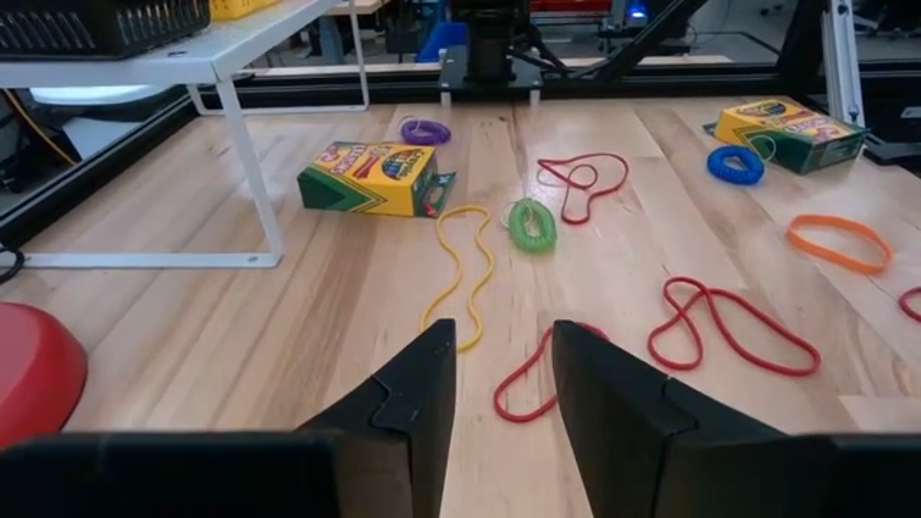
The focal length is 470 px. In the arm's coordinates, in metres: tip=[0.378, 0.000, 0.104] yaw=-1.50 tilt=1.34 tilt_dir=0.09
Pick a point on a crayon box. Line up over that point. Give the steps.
Crayon box: pixel (369, 176)
Spot straight below the gripper: below the image
Gap right in the image ~ -0.089 m
Gap up in the image ~ 0.261 m
Image right, in the arm's axes = (cos(yaw), sin(yaw)) = (cos(-1.50), sin(-1.50)) = (0.071, -0.997)
Image up, in the arm's axes = (-sin(yaw), cos(yaw)) = (0.997, 0.071)
Move = gap right * image right + gap up * image up = -0.089 * (0.071, -0.997) + 0.261 * (0.997, 0.071) = (0.254, 0.107) m
New position = tip + move = (0.378, 0.000) + (0.254, 0.107) = (0.632, 0.107) m
Distance to move = sqrt(0.254**2 + 0.107**2) = 0.276 m
Lined up before moving (within 0.02 m)? 0.276 >= 0.02, so no
